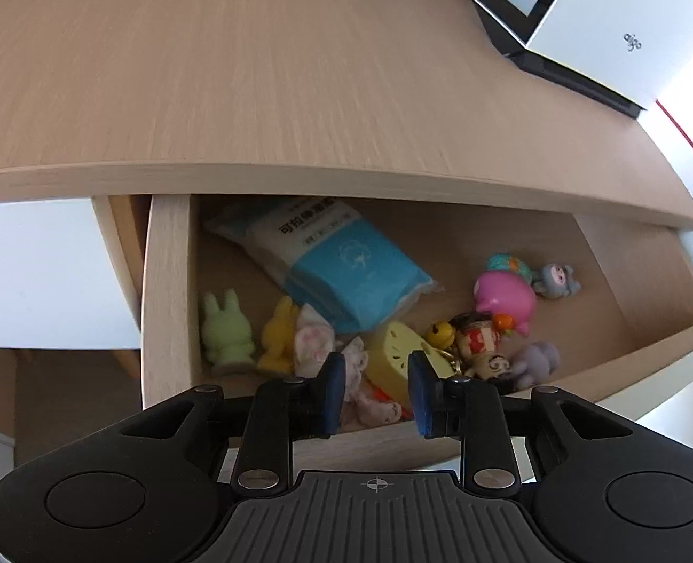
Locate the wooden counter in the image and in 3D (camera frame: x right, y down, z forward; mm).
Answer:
[214,64], at (-62, -97, 156)

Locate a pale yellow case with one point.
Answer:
[399, 353]

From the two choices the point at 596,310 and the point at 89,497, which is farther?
the point at 596,310

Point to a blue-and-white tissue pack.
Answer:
(332, 262)

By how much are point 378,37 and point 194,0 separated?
0.119m

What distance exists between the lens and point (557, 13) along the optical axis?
8.85 inches

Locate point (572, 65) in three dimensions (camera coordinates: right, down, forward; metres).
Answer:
(0.192, -0.186, 0.268)

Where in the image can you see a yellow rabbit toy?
(278, 336)

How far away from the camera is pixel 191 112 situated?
137mm

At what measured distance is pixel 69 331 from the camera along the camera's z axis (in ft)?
0.712

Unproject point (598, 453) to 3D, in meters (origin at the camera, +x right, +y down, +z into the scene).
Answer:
(0.047, 0.034, 0.060)

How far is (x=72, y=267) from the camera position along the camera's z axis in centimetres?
16.0

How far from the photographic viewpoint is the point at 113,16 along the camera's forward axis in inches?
6.32

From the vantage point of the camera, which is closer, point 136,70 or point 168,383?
point 168,383

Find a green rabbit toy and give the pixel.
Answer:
[228,334]

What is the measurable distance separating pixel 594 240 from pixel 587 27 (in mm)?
225

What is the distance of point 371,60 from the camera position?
19.4cm

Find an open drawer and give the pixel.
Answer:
(169, 288)

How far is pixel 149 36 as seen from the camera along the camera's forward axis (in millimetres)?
157

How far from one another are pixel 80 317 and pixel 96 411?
0.656 meters

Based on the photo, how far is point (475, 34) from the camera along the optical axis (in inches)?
10.85

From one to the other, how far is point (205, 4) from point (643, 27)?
0.362m
